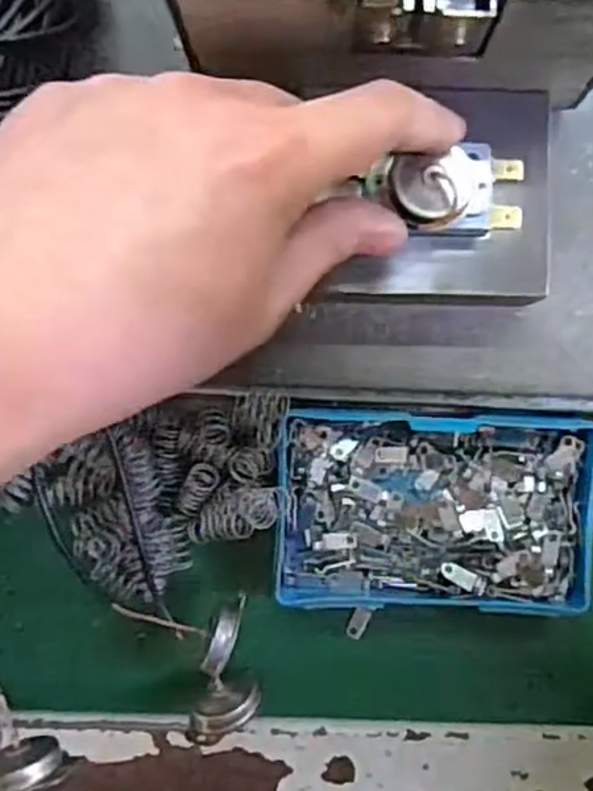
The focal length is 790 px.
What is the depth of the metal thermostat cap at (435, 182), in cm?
23.8
